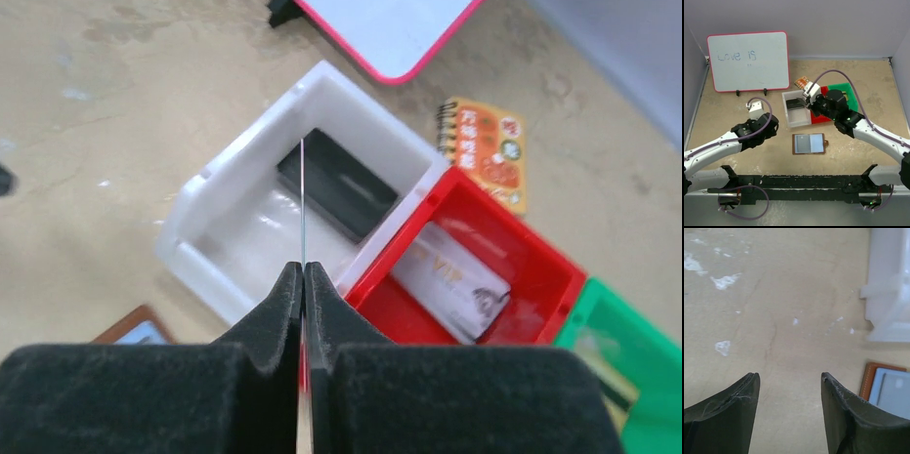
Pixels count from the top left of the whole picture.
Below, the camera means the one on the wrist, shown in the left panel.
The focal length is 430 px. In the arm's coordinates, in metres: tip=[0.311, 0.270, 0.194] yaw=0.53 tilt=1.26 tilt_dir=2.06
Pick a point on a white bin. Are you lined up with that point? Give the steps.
White bin: at (245, 142)
Where the gripper would land, going straight down: (269, 331)
Gap right in the picture ~ -0.025 m
Gap up in the picture ~ 0.110 m
Picture right, in the arm's axes = (cos(yaw), sin(yaw)) = (cos(0.53), sin(0.53)) = (0.863, 0.506)
Picture up, in the arm's axes = (-sin(yaw), cos(yaw)) = (-0.506, 0.863)
Move = gap right * picture right + gap up * picture up = -0.025 * (0.863, 0.506) + 0.110 * (-0.506, 0.863) = (-0.077, 0.082) m
New position = tip + move = (0.311, 0.270) + (-0.077, 0.082) = (0.234, 0.352) m
Length of the move = sqrt((-0.077)**2 + 0.082**2) = 0.112 m
Lined up (within 0.02 m)? 0.112 >= 0.02, so no
